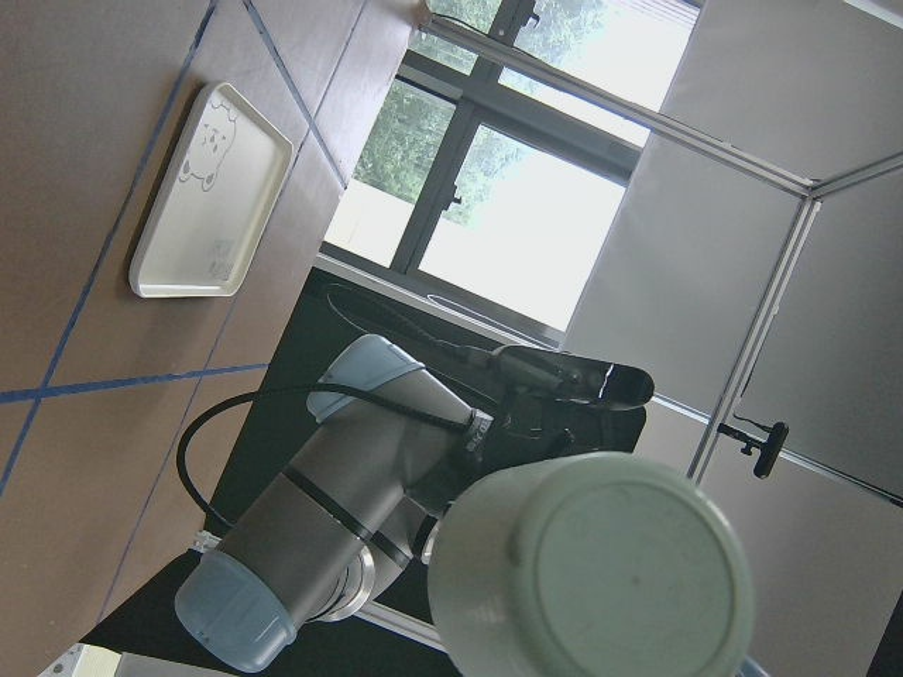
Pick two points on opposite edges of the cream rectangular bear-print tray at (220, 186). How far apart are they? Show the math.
Real size ≈ 22.3 cm
Edge pixels: (177, 295), (252, 108)
Apparent size = √((252 - 177)² + (295 - 108)²) = 201 px
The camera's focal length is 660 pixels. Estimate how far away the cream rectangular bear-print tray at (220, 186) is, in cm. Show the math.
Distance = focal length × real size / apparent size = 660 × 22.3 / 201 = 73.2 cm
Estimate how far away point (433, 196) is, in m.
2.73
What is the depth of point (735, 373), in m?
1.42
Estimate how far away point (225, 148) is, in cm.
70.3
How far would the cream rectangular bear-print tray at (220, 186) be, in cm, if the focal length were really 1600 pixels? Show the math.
Distance = focal length × real size / apparent size = 1600 × 22.3 / 201 = 177.5 cm
